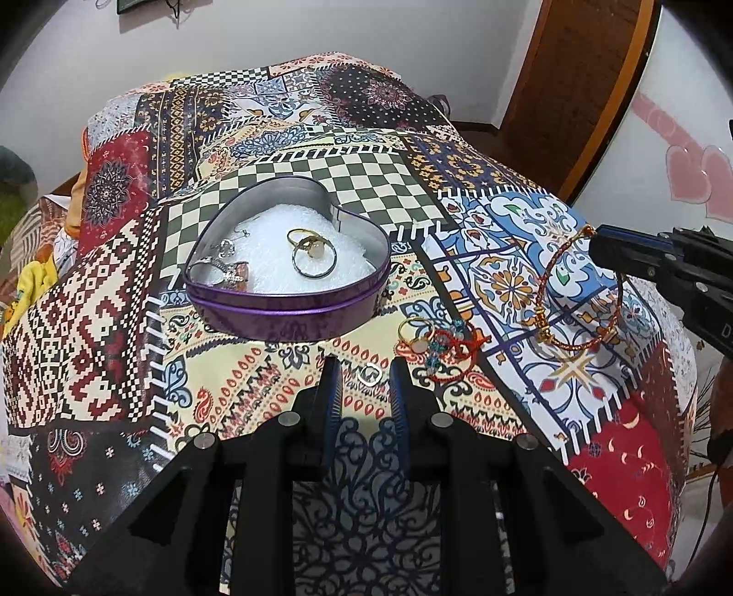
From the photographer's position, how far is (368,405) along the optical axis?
0.378 ft

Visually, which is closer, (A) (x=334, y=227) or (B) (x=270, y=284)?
(B) (x=270, y=284)

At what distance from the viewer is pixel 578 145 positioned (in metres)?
1.122

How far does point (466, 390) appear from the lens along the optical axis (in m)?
0.121

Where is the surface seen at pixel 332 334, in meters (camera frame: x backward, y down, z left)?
(-0.134, 0.019, 0.017)

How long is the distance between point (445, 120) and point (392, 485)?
648 millimetres

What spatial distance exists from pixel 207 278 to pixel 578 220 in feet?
1.101

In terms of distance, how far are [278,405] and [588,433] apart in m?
0.150

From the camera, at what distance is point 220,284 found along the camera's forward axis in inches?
4.61

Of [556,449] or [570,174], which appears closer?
[556,449]

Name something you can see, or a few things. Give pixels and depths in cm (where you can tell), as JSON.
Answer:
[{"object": "small silver ring", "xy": [370, 374]}, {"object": "brown door", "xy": [577, 83]}, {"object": "bracelet", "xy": [577, 294]}, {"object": "purple heart-shaped tin", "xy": [284, 312], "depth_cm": 11.4}, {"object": "gold ring", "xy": [412, 335]}]

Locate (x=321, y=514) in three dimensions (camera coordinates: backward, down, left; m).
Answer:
(-0.080, 0.081, 0.017)

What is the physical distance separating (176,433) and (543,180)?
2.018 m

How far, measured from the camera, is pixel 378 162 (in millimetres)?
230

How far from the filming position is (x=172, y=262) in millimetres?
146

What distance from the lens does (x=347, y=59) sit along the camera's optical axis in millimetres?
510

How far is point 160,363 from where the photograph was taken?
0.397 ft

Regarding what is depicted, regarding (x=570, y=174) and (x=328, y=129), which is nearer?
(x=328, y=129)
